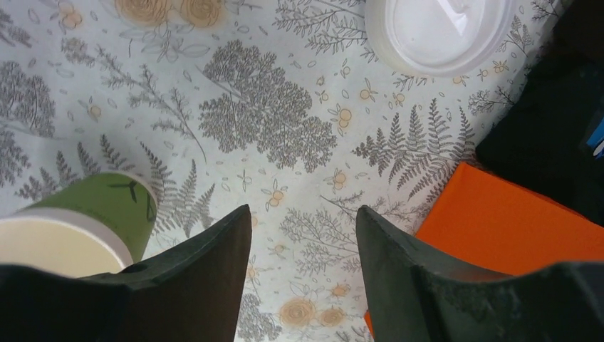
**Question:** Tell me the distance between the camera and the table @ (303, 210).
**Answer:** 30.0 cm.

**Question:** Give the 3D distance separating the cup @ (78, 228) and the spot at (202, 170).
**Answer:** 11.9 cm.

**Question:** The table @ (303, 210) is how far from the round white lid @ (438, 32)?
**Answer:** 18.6 cm.

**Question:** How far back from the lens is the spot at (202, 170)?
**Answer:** 27.0 cm.

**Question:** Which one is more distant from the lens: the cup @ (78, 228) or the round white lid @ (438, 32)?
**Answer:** The round white lid.

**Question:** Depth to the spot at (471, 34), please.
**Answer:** 21.9 cm.

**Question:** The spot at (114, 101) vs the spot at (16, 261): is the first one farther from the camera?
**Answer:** Yes.

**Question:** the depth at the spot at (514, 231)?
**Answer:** 23.1 cm.

